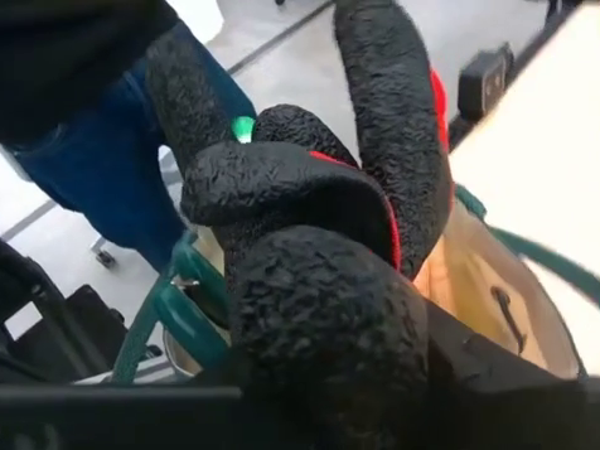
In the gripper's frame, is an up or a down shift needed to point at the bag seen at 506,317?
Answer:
Down.
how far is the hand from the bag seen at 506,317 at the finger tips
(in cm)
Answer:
8.1 centimeters.
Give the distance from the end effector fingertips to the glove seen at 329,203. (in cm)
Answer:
3.4 centimeters.
